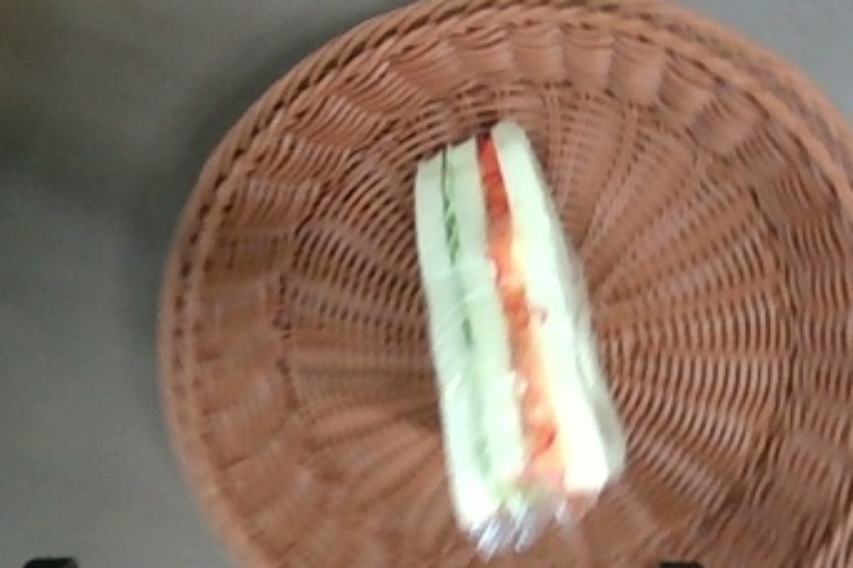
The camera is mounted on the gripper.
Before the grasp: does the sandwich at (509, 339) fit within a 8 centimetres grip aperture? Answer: Yes
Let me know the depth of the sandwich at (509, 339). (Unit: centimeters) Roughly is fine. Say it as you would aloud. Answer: Thirty-three centimetres
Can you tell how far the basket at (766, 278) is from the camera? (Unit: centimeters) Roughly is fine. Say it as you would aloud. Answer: Forty centimetres
